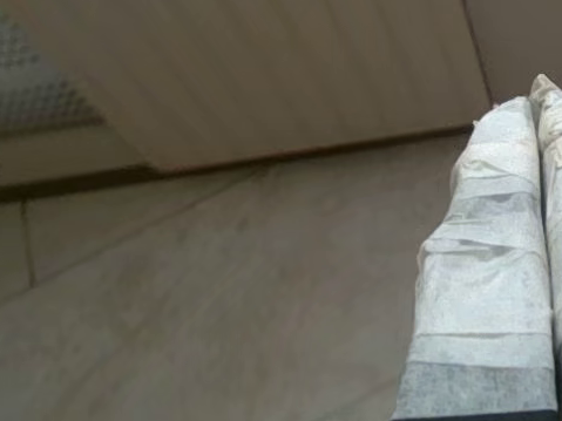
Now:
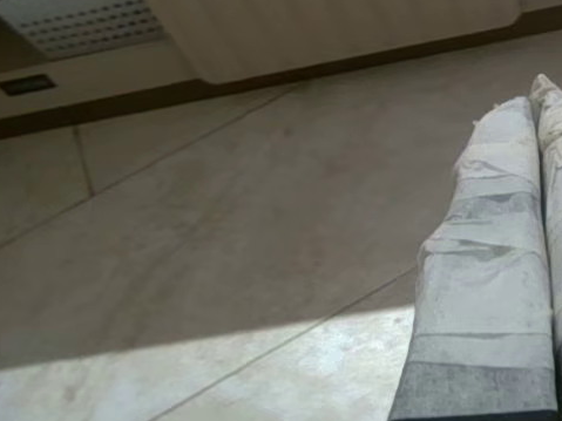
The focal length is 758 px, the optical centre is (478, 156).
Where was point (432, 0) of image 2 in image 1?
[394, 98]
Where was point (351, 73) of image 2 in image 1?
[312, 160]
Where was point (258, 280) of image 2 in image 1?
[196, 399]
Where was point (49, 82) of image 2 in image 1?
out of view
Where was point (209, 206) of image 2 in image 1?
[152, 307]
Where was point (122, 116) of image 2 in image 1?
[72, 195]
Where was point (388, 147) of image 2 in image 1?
[345, 251]
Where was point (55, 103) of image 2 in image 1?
out of view
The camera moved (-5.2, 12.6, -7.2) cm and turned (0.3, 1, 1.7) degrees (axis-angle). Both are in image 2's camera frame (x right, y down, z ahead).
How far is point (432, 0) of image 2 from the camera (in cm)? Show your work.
Same point in image 1: (394, 98)
Lens distortion: small
With the camera's turn undone = (394, 98) rotated by (-0.3, -1, -1.7) degrees = (379, 105)
Parallax in y = 105 − 0 = 105 px
Pixels from centre = 105 − 156 = -51 px
Depth = (focal length × move down − pixels from centre × move ahead) / parallax = (758 × 12.6 − (-51) × (-7.2)) / 105 = (9550.8 − 367.2) / 105 = 9183.6 / 105 = 87.5 cm
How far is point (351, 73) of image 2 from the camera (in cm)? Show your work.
Same point in image 1: (312, 160)
Lens distortion: small
With the camera's turn undone = (312, 160) rotated by (-0.3, -1, -1.7) degrees = (298, 169)
Parallax in y = 169 − 73 = 96 px
Pixels from centre = 169 − 156 = 13 px
Depth = (focal length × move down − pixels from centre × move ahead) / parallax = (758 × 12.6 − 13 × (-7.2)) / 96 = (9550.8 − (-93.6)) / 96 = 9644.4 / 96 = 100.5 cm
